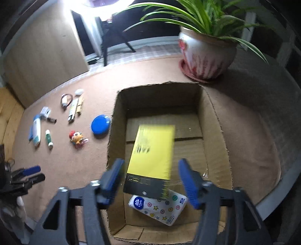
What's the camera's distance to the tissue pack located at column 160, row 209? In centimetres, please. Reply in plain English.
The distance from the camera to the tissue pack located at column 160, row 209 is 13.6 centimeters.
Determine whether pixel column 75, row 172 or the cardboard box located at column 214, row 120 is closer to the camera. Reply in plain English.
Between pixel column 75, row 172 and the cardboard box located at column 214, row 120, the one more in the foreground is the cardboard box located at column 214, row 120.
From the camera's viewpoint, is pixel column 107, row 39 closer in than pixel column 144, row 170? (yes/no)
No.
Which is nearer to the camera, would you say: pixel column 230, row 122 or pixel column 247, row 170? Reply in plain English.
Measured from the camera, the closer of pixel column 230, row 122 and pixel column 247, row 170 is pixel column 247, row 170.
How far away does pixel column 164, row 221 sit from the point where this was shot? In centimetres, please. Reply in plain English.
Seen from the camera, pixel column 164, row 221 lies at a depth of 12.8 centimeters.
What is the direct line distance between the tissue pack located at column 160, row 209 and the cardboard box located at column 214, row 120? In centimetres, please. Reply in plain English.
Going straight from the tissue pack located at column 160, row 209 to the cardboard box located at column 214, row 120 covers 15.8 centimeters.
Report the depth value at pixel column 206, row 122. In centimetres, please. Reply in plain English.
The z-distance from the camera to pixel column 206, row 122 is 19.5 centimeters.
